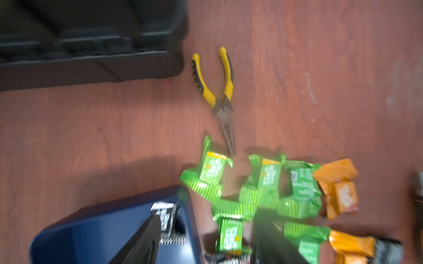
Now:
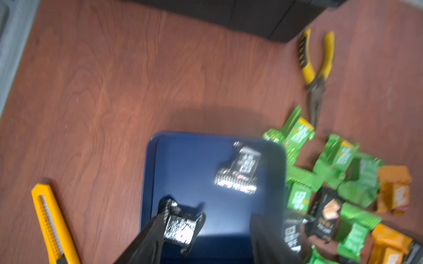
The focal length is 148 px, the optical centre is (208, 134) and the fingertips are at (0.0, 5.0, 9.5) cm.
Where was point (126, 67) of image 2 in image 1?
[20, 156]
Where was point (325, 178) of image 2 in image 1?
[258, 202]
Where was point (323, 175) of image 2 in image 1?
[254, 201]
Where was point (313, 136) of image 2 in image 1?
[232, 162]
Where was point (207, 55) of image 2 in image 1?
[101, 115]
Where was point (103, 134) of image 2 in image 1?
[14, 231]
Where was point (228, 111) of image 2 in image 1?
[137, 164]
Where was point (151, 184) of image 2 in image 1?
out of view
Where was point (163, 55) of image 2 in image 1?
[55, 130]
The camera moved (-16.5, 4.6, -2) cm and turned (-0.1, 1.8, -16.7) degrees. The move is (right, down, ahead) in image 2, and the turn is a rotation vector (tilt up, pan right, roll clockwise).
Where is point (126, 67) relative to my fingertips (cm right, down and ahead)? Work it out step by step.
Match in image 1: (20, 156)
Lens distortion: small
With the camera's turn undone = (20, 156) rotated by (0.1, -1.8, 16.7) degrees = (9, 99)
Shift in x = 9 − 126 = -117 px
Pixels from centre = 9 − 208 = -199 px
Depth = (focal length × move right − pixels from centre × move ahead) ÷ shift = (148 × (-16.5) − (-199) × (-2)) ÷ (-117) = (-2442 − 398) ÷ (-117) = -2840 ÷ (-117) = 24.3 cm
Right of the camera ≈ -13.6 cm
Down from the camera ≈ -10.3 cm
Offset = (right, down, depth) − fingertips = (-13.6, -10.3, 24.3) − (0.0, 5.0, 9.5) = (-13.6, -15.3, 14.8) cm
Would the fingertips close on that exact spot? no
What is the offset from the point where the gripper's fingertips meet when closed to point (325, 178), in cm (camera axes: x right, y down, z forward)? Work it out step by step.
Match in image 1: (258, 202)
Lens distortion: small
With the camera's turn undone = (258, 202) rotated by (0.1, -1.8, 16.7) degrees = (232, 212)
Shift in x = 232 − 325 = -93 px
Pixels from centre = 232 − 208 = 24 px
Depth = (focal length × move right − pixels from centre × move ahead) ÷ shift = (148 × (-16.5) − 24 × (-2)) ÷ (-93) = (-2442 − (-48)) ÷ (-93) = -2394 ÷ (-93) = 25.7 cm
Right of the camera ≈ 20.3 cm
Down from the camera ≈ 7.2 cm
Offset = (right, down, depth) − fingertips = (20.3, 7.2, 25.7) − (0.0, 5.0, 9.5) = (20.3, 2.2, 16.2) cm
Would the fingertips close on that exact spot? no
